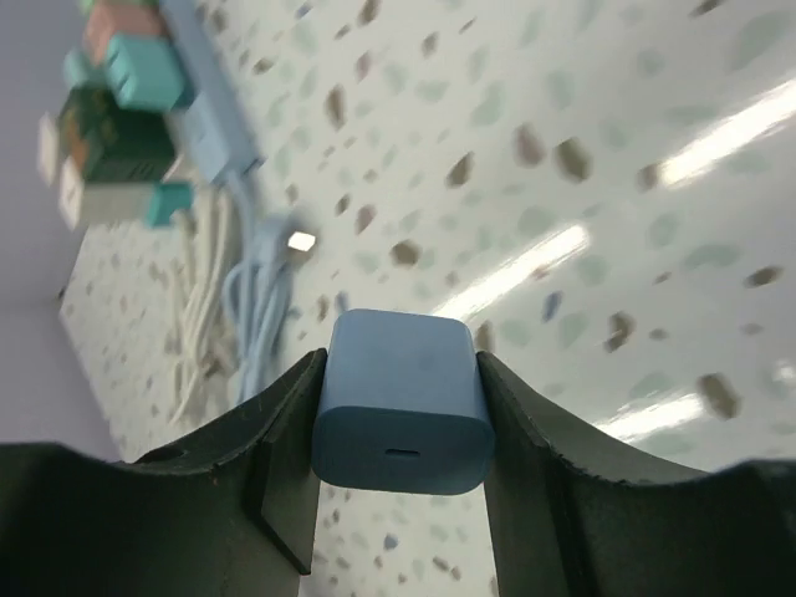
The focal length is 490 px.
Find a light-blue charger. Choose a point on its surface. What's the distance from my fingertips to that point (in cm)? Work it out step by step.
Where the fingertips would meet: pixel (403, 365), depth ≈ 14.9 cm
Light-blue charger: pixel (402, 422), depth ≈ 10.9 cm
Forward = object depth - fingertip depth = 10.9 - 14.9 = -4.0 cm
Right of the fingertips ≈ 0.0 cm
Down from the fingertips ≈ 0.8 cm
Straight-line distance = √(forward² + right² + down²) = √((-4.0)² + 0.0² + 0.8²) = 4.1 cm
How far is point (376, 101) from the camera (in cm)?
28.2
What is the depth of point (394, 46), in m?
0.265
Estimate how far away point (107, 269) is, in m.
0.607
